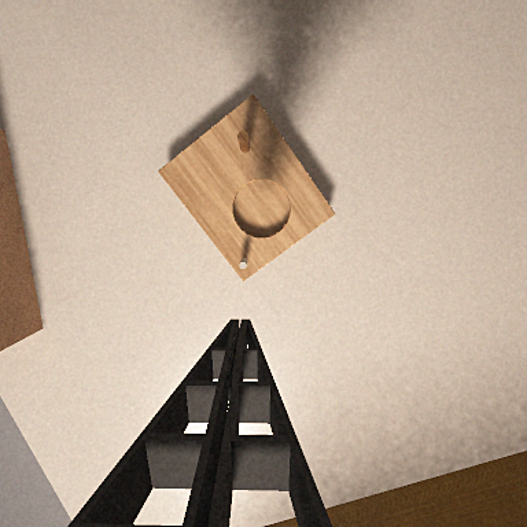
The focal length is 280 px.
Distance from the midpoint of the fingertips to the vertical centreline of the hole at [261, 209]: 0.05 meters
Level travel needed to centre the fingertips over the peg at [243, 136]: 0.09 meters
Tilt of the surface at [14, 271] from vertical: 0°
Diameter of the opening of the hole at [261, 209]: 0.04 meters
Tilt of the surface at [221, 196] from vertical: 90°
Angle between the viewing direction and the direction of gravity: 10°
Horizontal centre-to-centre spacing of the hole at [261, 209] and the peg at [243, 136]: 0.04 meters
